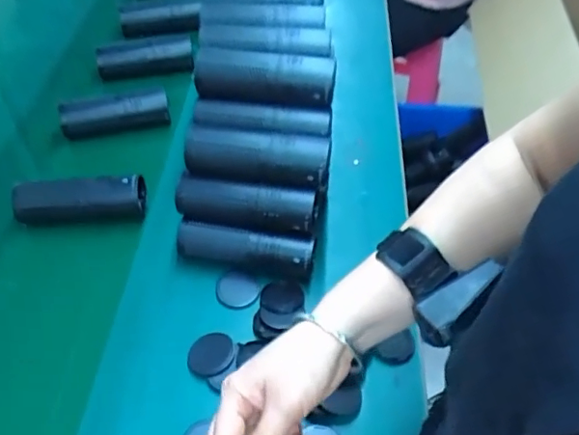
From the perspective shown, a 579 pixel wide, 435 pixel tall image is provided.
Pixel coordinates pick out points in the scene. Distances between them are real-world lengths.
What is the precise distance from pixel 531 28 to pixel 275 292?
3.801 ft

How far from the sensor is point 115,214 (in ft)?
2.427

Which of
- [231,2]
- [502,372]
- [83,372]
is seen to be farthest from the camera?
[231,2]

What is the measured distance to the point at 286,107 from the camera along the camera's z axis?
64.9 centimetres

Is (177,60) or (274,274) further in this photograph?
(177,60)

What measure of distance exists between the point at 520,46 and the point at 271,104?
103.3 centimetres

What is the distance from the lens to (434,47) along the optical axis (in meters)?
1.970

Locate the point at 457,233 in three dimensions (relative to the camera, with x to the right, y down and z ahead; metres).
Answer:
(0.120, 0.012, 0.394)

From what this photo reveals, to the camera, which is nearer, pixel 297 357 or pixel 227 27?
pixel 297 357

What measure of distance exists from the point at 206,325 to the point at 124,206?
0.678 ft

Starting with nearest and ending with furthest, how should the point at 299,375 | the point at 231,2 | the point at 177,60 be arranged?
the point at 299,375 < the point at 231,2 < the point at 177,60

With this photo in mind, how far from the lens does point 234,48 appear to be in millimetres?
647

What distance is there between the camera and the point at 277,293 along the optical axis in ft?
2.134

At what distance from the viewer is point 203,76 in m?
0.637

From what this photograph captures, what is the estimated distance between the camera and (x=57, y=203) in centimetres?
70.2

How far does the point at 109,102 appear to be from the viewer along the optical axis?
2.777 feet

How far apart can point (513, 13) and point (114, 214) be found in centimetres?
115.8

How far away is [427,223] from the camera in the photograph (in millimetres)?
404

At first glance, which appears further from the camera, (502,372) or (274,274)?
(274,274)

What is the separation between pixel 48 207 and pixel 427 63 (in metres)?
1.587

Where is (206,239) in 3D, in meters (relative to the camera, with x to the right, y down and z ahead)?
(-0.100, 0.027, 0.666)

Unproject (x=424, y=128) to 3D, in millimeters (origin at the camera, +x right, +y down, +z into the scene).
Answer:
(368, -243, 1517)

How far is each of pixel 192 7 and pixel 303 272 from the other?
0.696 meters
